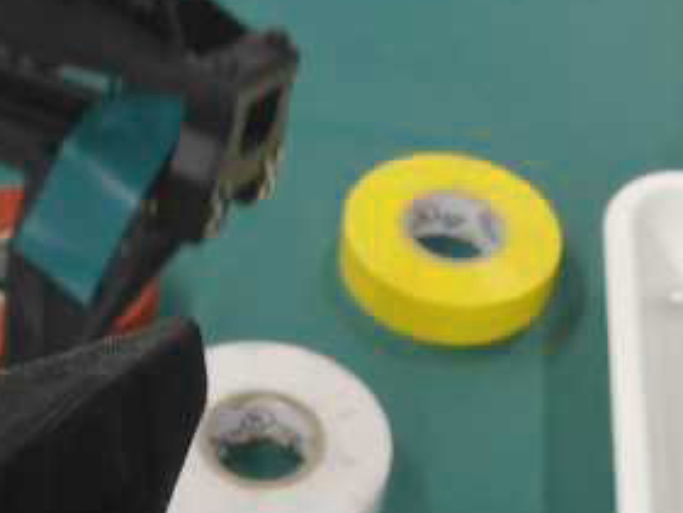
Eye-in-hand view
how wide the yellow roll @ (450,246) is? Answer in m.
Something like 0.071 m.
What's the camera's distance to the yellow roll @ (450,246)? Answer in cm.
53.2 cm or so.
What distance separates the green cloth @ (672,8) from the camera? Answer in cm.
Roughly 66.2 cm from the viewpoint.
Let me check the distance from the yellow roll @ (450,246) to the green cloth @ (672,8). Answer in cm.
19.0 cm
